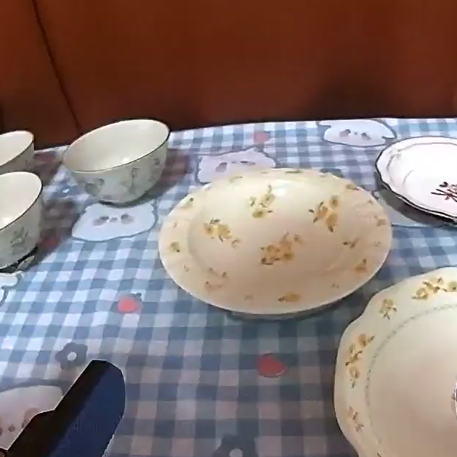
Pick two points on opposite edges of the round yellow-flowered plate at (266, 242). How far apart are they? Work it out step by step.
True size ~ 20.1 cm
Opposite edges: (159, 242), (389, 242)
Size in pixels = 389 - 159 = 230 px
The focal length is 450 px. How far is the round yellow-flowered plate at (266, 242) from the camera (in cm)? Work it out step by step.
Distance from the camera = focal length * true size / size in pixels = 450 * 20.1 / 230 = 39.3 cm
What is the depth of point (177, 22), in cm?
52.6
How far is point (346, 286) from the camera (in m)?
0.337
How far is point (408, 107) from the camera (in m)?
0.628
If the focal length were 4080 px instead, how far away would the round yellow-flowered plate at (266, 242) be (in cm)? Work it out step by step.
Distance from the camera = focal length * true size / size in pixels = 4080 * 20.1 / 230 = 356.6 cm
